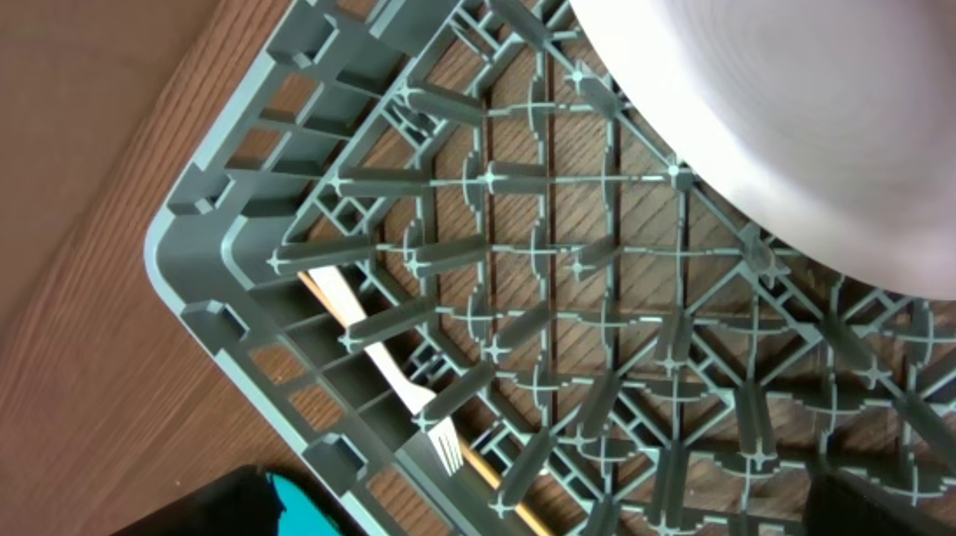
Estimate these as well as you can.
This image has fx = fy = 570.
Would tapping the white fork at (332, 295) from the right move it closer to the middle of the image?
No
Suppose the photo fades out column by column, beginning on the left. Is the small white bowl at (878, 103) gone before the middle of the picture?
No
